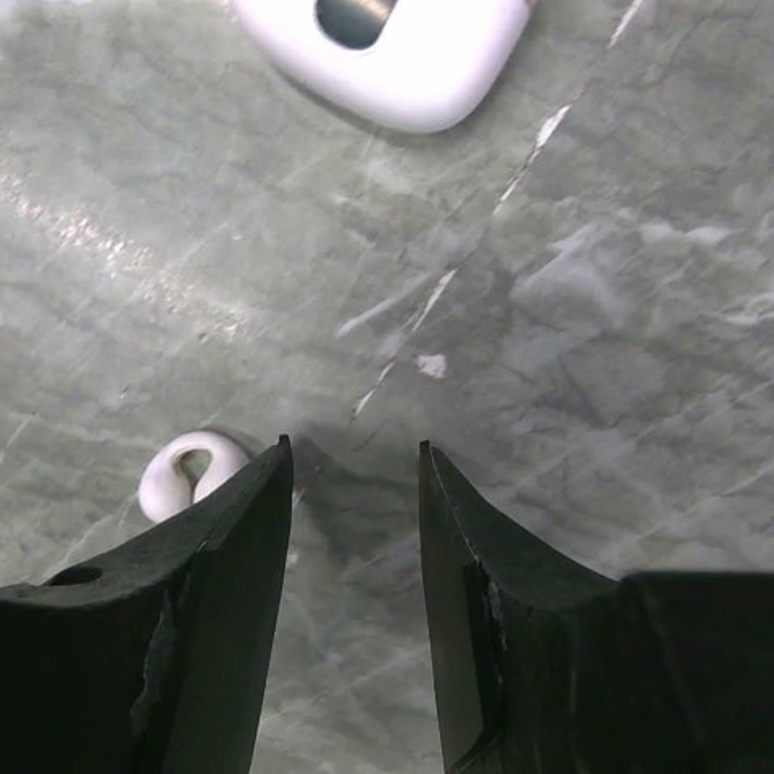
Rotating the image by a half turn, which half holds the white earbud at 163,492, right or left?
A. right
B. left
A. right
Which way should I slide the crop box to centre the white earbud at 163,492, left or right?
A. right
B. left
B. left
